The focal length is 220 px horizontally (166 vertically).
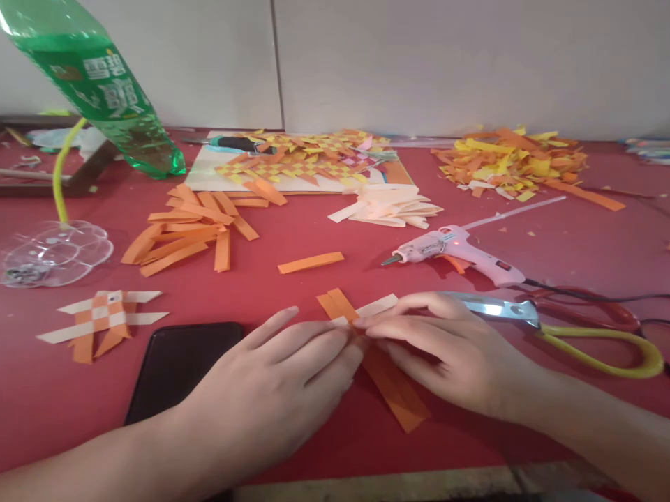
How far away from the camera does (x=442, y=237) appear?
0.263 metres

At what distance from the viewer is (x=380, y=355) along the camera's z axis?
7.62 inches

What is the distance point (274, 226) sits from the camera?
27.2 cm

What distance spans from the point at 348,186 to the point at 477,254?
0.201m

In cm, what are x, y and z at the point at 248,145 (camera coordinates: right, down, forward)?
(-14.3, -23.2, 34.6)

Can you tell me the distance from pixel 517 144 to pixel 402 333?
0.460 meters

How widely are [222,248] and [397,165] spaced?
328 millimetres

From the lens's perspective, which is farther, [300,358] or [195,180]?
[195,180]

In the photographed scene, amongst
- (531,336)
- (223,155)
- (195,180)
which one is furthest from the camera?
(223,155)

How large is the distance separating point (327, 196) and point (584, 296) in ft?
1.094

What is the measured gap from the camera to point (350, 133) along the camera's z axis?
39.9cm

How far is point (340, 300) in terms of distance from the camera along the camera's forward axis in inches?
8.86

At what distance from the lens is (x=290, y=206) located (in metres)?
0.293

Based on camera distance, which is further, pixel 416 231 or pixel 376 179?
pixel 376 179

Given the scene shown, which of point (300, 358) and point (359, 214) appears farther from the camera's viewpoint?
point (359, 214)

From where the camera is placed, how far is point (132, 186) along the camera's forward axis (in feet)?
0.928

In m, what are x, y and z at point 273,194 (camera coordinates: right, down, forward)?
(-0.086, -0.104, 0.293)

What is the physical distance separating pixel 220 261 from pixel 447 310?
8.89 inches

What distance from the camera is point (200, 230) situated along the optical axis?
0.242 meters

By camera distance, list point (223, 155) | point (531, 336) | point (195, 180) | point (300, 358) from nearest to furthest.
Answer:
point (300, 358)
point (531, 336)
point (195, 180)
point (223, 155)

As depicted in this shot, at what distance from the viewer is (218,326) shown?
0.611 feet

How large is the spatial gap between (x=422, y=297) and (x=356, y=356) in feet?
0.271

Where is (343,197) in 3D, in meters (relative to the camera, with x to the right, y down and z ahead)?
(0.011, -0.102, 0.315)
